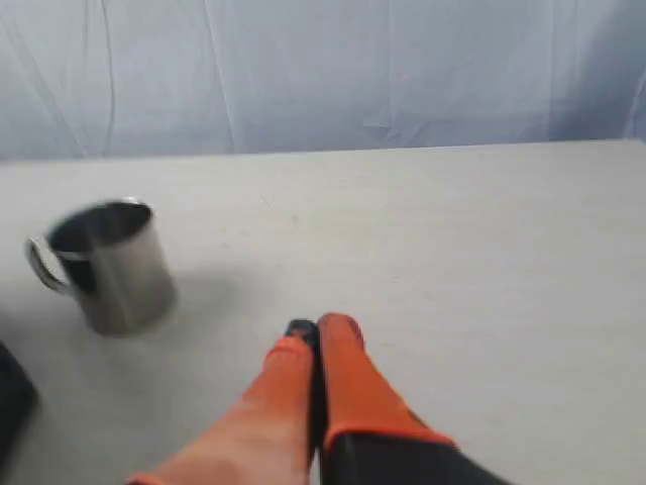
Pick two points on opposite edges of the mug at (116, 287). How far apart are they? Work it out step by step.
True size ≈ 11.5 cm
Endpoints: (78, 211), (138, 331)
Size in the image = √((138 - 78)² + (331 - 211)²) = 134 px
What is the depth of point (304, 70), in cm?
73.3
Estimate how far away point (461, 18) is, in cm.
67.8
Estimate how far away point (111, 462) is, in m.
0.32
